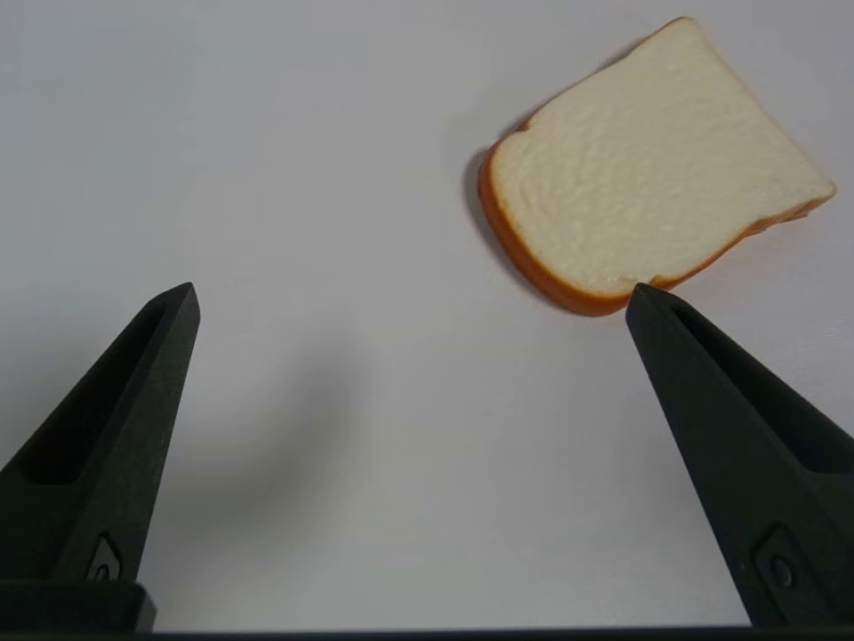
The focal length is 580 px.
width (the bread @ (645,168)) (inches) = 5
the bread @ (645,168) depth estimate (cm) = 26
